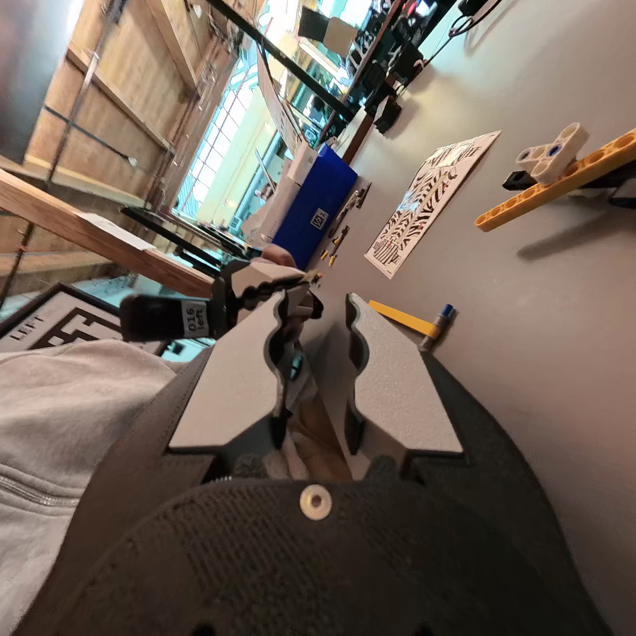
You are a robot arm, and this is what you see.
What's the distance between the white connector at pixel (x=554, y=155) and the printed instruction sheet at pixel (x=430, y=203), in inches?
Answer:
5.8 inches
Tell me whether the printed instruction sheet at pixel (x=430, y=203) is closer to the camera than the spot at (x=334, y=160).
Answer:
Yes
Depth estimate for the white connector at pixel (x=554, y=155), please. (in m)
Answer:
0.116 meters
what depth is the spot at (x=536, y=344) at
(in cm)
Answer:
11.9 centimeters
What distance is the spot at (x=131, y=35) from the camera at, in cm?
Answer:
345.1 centimeters
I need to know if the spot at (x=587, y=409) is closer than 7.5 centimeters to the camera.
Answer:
No
